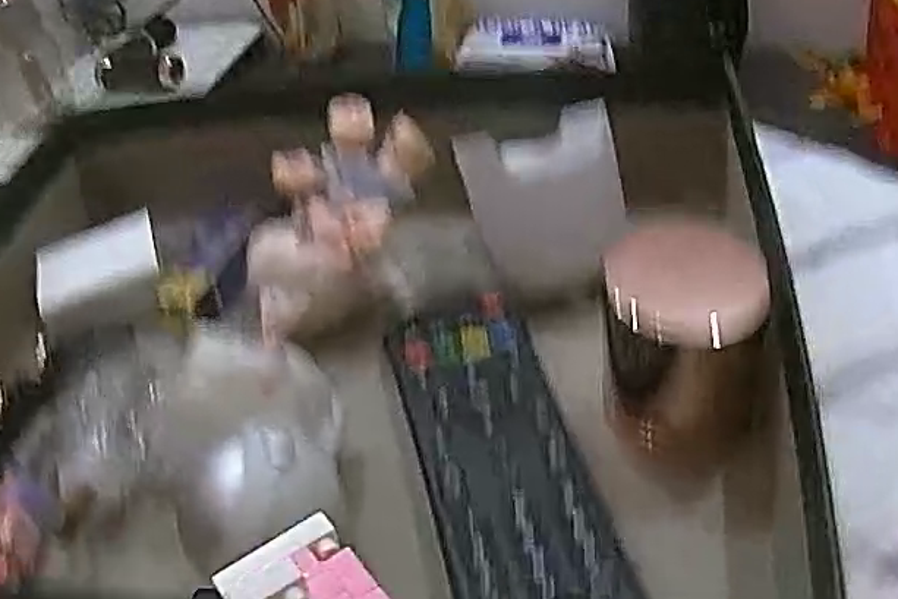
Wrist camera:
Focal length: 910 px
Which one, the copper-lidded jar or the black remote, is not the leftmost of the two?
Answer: the copper-lidded jar
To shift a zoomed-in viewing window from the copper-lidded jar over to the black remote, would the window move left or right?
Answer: left
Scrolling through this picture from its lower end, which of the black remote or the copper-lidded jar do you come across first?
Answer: the black remote
